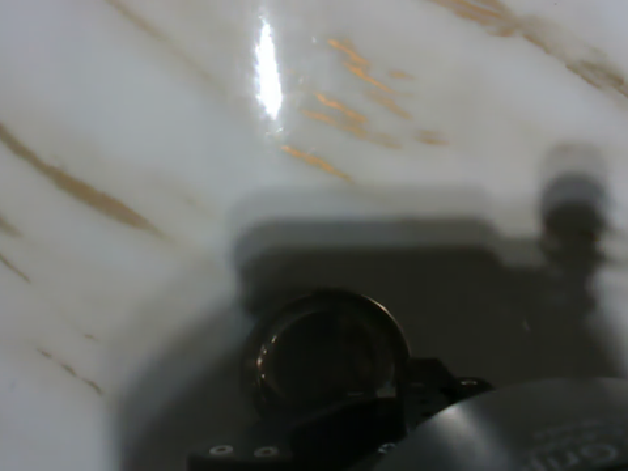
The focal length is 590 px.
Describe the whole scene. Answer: The view looks down at a glossy white surface with brown and gold marble-like veins. A dark shadow falls across the lower part, where a black round object with a shiny rim and some equipment parts can be seen. Nothing else is clearly resting on the surface.
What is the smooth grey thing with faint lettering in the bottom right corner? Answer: It looks like part of the gripper or device that the camera is mounted on.
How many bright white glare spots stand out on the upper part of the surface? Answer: One.
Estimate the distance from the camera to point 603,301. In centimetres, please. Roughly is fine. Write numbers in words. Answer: twenty-two centimetres
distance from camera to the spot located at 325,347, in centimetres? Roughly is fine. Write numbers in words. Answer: twenty-two centimetres
